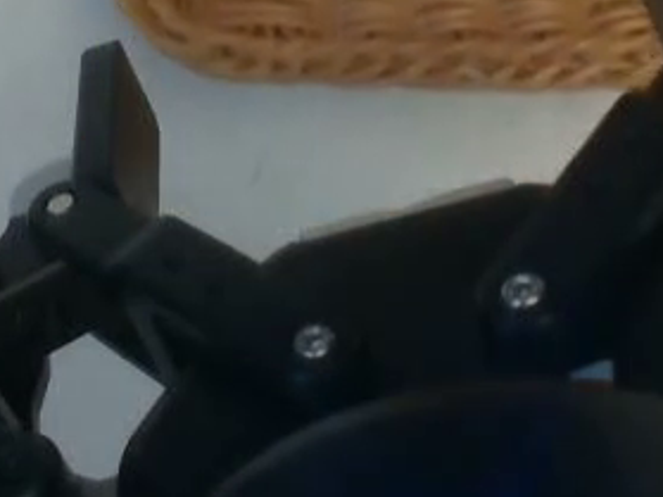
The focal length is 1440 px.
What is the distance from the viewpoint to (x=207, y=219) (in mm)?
470

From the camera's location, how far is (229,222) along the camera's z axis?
471 millimetres

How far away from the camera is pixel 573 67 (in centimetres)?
36.9

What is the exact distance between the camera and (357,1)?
37.9cm

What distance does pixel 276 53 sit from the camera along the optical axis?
0.367 m

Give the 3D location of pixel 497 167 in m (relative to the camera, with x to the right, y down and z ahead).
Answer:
(0.051, -0.025, 0.456)

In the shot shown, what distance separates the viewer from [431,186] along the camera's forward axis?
46.0cm

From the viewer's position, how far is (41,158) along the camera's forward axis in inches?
18.11

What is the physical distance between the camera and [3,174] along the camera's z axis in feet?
1.522

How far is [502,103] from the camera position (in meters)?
0.443

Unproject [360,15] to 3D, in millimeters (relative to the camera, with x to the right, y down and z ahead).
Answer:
(7, -61, 376)
